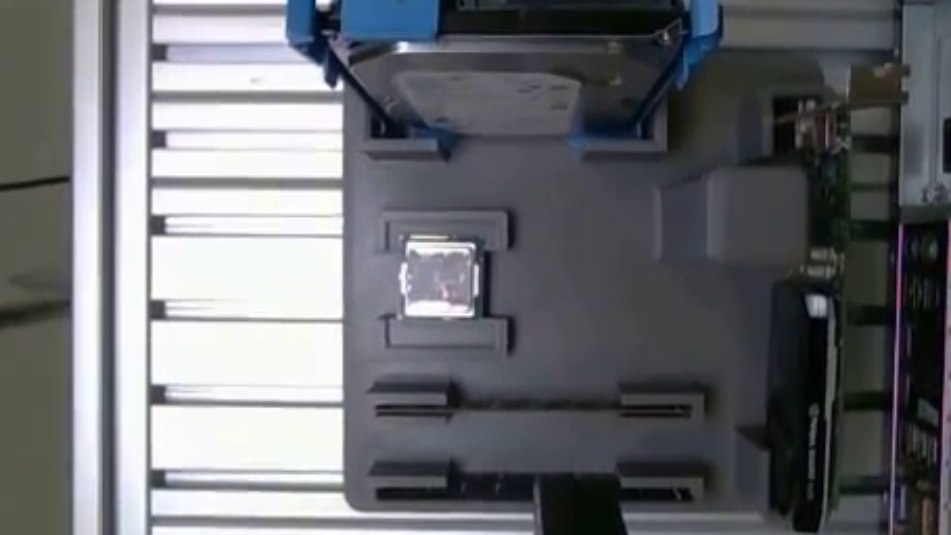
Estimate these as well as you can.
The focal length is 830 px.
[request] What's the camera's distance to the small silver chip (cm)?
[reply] 36.0 cm, roughly.
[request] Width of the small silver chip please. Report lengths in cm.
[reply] My estimate is 3.5 cm.
